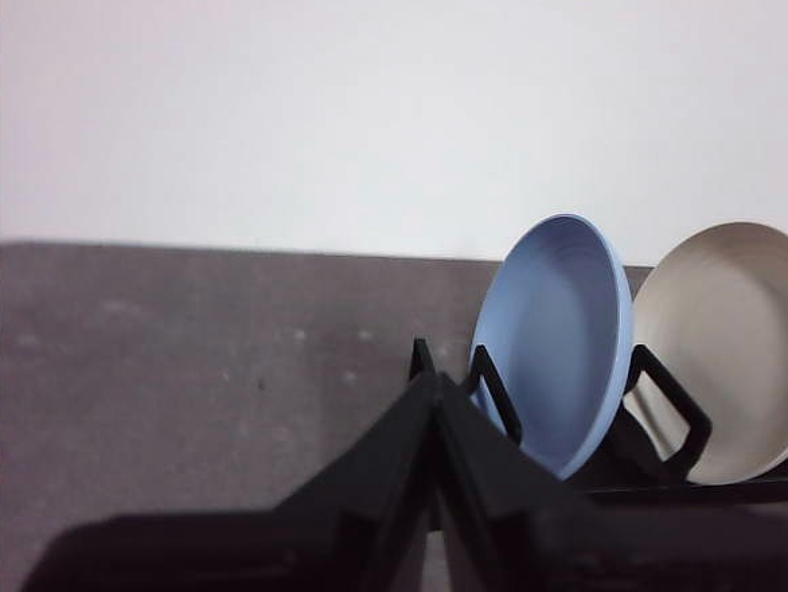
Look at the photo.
Is the blue plate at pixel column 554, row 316 at a distance of less than 600 millimeters from the tips of the gripper fingers?
a: No
b: Yes
=> b
